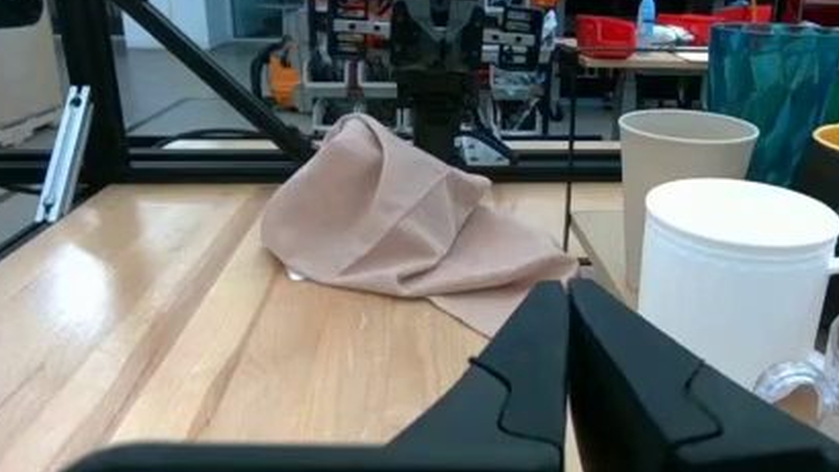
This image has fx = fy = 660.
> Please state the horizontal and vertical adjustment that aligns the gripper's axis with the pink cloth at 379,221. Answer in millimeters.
left by 102 millimeters; down by 144 millimeters
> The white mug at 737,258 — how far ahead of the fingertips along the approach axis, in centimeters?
14.1 centimeters
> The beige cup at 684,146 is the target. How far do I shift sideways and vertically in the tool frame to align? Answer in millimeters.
right by 89 millimeters; down by 46 millimeters
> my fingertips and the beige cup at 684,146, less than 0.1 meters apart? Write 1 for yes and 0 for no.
0
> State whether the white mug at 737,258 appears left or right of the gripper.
right
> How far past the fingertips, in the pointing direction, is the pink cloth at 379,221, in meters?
0.372 meters
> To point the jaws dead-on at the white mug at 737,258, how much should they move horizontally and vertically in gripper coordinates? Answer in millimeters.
right by 85 millimeters; down by 61 millimeters
